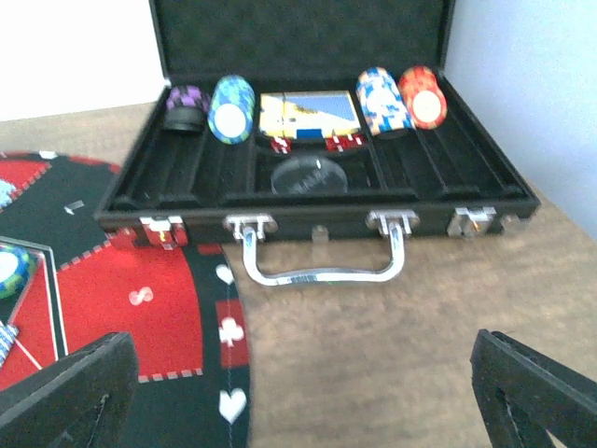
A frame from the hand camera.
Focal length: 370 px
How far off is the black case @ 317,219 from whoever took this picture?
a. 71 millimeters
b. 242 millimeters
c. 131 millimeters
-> b
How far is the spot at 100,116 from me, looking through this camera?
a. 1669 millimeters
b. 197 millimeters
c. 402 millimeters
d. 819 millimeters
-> c
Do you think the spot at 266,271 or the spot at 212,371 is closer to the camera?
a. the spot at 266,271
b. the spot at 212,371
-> b
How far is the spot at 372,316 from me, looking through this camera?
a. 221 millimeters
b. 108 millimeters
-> a
